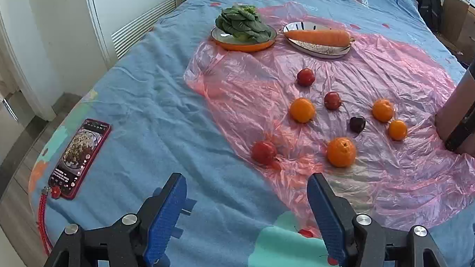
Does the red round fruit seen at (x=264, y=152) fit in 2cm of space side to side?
no

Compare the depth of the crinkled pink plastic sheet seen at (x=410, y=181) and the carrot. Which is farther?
carrot

